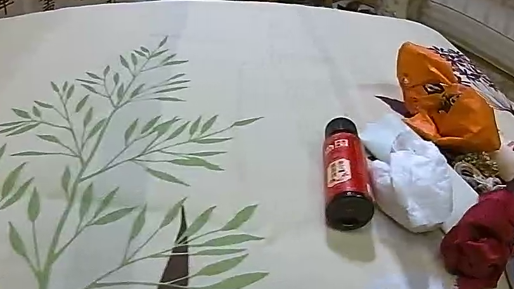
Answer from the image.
in the image, relative to the red bottle, is the orange bag @ x=445, y=106 left or right?
Right.
Imagine someone sliding the red wrapper over to the red bottle. Right or left, in the image?
Left.
Vertical direction only, in the image: which way is the red bottle from the red wrapper, up or down?
Up.
Measured from the red bottle, is the orange bag @ x=445, y=106 up or down in the camera frame?
Up.
With the gripper camera view in mind, would the red bottle be narrower than 5 cm? True or false?
True.
